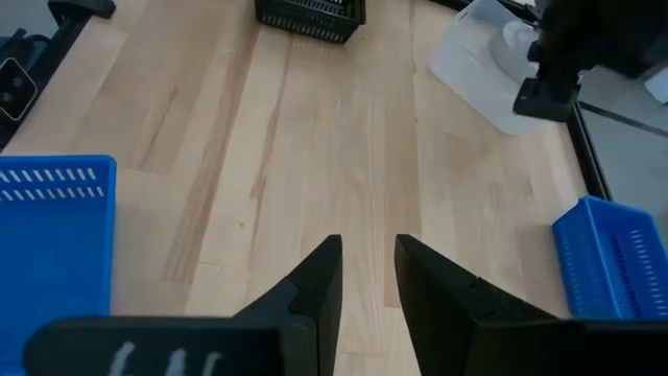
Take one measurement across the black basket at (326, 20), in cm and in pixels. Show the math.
True size ≈ 14.3 cm
Edges: (259, 21), (364, 21)
Size in the image = 364 − 259 = 105 px
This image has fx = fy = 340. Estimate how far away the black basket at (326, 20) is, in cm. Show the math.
Distance from the camera = focal length × true size / size in the image = 340 × 14.3 / 105 = 46.3 cm
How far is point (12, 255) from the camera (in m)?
0.268
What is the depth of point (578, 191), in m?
0.512
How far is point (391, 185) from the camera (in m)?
0.412
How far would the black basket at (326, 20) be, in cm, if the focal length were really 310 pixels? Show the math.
Distance from the camera = focal length × true size / size in the image = 310 × 14.3 / 105 = 42.2 cm
